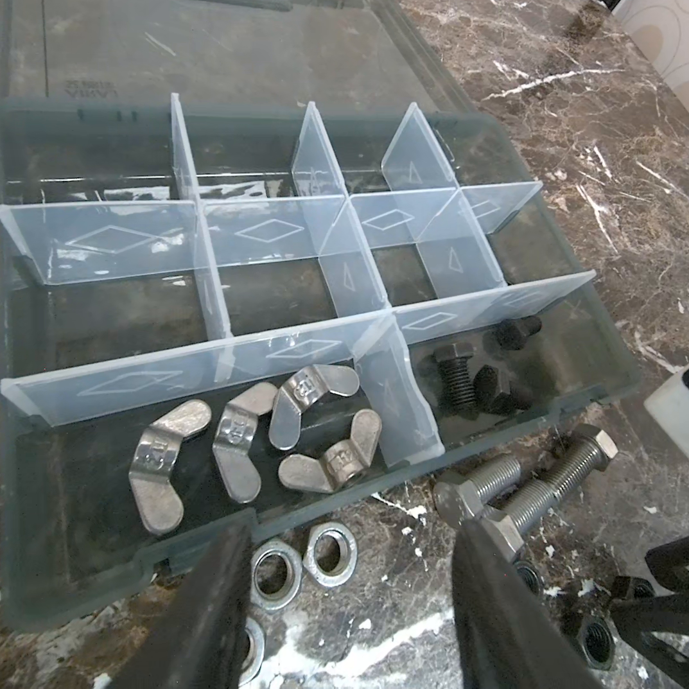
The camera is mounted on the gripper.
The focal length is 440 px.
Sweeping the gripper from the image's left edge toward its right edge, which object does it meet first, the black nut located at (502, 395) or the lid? The lid
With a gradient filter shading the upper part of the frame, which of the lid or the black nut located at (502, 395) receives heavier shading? The lid
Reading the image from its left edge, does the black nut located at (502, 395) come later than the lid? Yes
